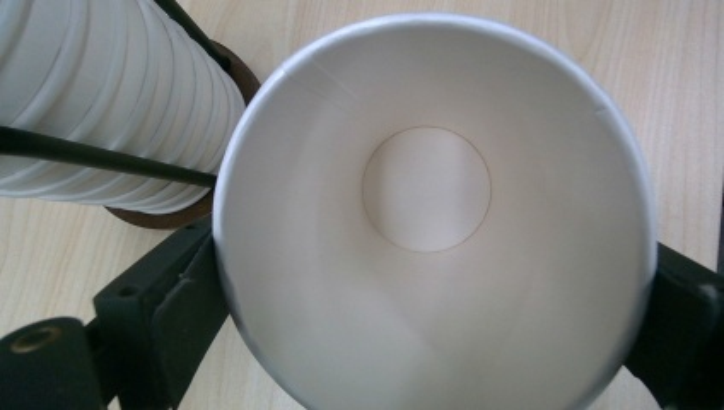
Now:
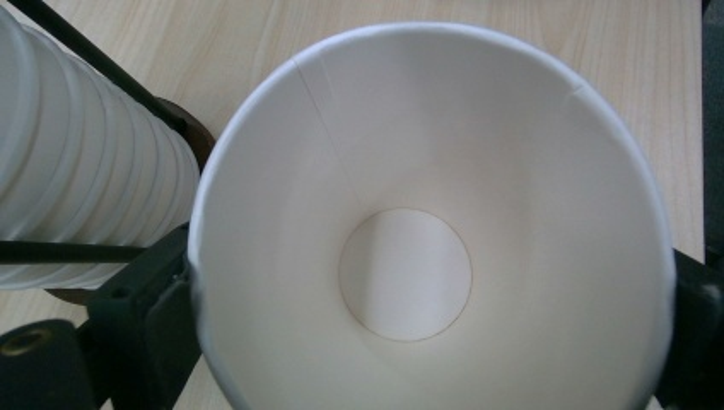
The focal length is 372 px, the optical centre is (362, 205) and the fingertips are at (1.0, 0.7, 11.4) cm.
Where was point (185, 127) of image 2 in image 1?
[228, 64]
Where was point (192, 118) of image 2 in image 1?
[234, 56]
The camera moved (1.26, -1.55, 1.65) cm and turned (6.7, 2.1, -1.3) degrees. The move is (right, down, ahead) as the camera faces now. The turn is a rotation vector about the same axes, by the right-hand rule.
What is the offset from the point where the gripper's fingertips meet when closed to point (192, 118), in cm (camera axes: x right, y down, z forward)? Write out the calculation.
Same point in image 1: (234, 56)
Lens distortion: small
With the camera's turn undone = (234, 56) rotated by (-6.7, -2.1, 1.3) degrees = (227, 100)
Shift in x = 227 − 192 = 35 px
Pixels from centre = 227 − 362 = -135 px
Depth = (focal length × move right − pixels from centre × move ahead) / shift = (372 × 1.26 − (-135) × 1.65) / 35 = (468.72 − (-222.75)) / 35 = 691.47 / 35 = 19.8 cm
Right of the camera = (x − centre x) × depth / focal length = (192 − 362) × 19.8 / 372 = -9.0 cm
Down from the camera = (y − centre y) × depth / focal length = (118 − 205) × 19.8 / 372 = -4.6 cm
Offset = (right, down, depth) − fingertips = (-9.0, -4.6, 19.8) − (1.0, 0.7, 11.4) = (-10.0, -5.3, 8.4) cm
Would the fingertips close on that exact spot? no
